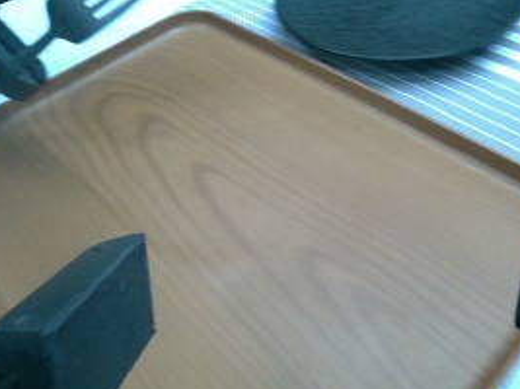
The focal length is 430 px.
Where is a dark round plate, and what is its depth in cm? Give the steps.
Position in the image: (374, 28)
Edge pixels: (287, 28), (507, 28)
Span in the image = 507 - 287 = 220 px
Actual span ~ 16.9 cm
Distance = focal length * actual span / span in the image = 430 * 16.9 / 220 = 33.0 cm
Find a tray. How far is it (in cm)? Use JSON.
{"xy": [337, 222], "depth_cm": 24.1}
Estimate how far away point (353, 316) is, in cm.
20.7
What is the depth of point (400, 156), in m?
0.265
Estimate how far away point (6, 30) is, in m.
0.234
